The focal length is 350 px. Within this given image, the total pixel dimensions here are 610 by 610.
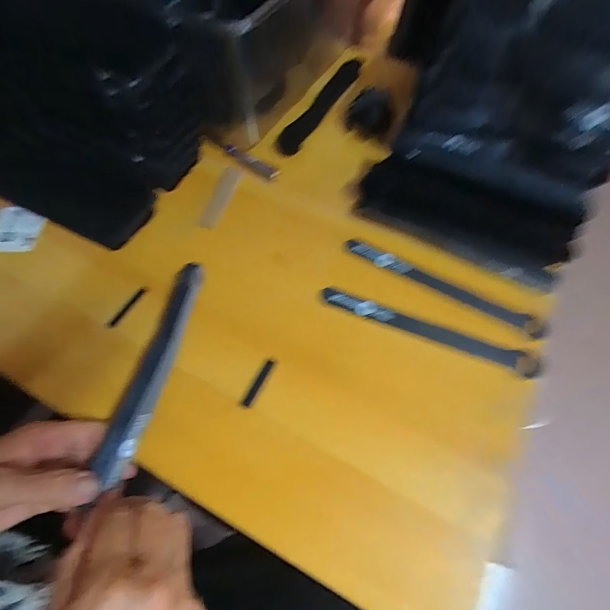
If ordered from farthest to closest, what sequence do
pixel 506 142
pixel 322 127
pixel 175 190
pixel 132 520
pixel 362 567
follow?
1. pixel 322 127
2. pixel 175 190
3. pixel 506 142
4. pixel 362 567
5. pixel 132 520

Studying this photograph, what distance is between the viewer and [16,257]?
36.5 centimetres

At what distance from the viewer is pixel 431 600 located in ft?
0.752

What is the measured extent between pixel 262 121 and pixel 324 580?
0.480 meters

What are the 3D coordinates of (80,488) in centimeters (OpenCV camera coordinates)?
(-14.4, 11.7, 22.4)

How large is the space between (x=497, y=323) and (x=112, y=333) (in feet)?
1.181

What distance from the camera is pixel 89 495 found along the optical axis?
0.736ft

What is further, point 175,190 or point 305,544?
point 175,190

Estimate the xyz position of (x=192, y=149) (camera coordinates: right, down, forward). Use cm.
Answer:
(-12.9, -17.9, 40.2)

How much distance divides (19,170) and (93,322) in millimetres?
262

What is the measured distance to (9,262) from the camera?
363mm

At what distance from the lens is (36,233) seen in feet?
1.227

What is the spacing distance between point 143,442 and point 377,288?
24.6 centimetres

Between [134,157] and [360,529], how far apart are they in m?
0.427

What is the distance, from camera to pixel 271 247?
0.383 metres

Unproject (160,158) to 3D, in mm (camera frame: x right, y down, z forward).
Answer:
(-160, -162, 388)

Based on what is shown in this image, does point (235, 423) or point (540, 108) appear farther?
point (540, 108)

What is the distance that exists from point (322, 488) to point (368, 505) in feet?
0.117

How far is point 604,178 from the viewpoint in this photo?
1.135ft

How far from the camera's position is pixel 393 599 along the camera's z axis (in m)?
0.231

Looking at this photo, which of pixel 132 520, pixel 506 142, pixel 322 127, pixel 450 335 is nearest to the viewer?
pixel 132 520

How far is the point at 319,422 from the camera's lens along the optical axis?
0.284 m

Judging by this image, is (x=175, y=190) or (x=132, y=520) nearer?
(x=132, y=520)
